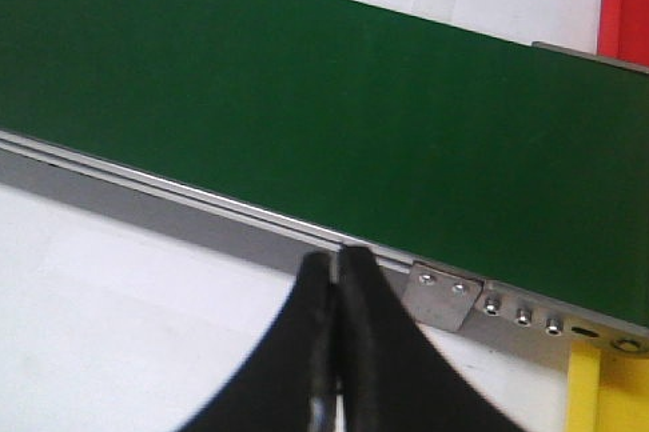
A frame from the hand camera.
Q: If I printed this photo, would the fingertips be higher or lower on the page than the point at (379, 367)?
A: Higher
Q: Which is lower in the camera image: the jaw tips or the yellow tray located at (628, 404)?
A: The yellow tray located at (628, 404)
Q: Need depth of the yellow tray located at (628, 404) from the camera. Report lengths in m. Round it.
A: Approx. 0.34 m
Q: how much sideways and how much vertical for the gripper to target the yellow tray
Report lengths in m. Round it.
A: Right: 0.15 m, down: 0.18 m
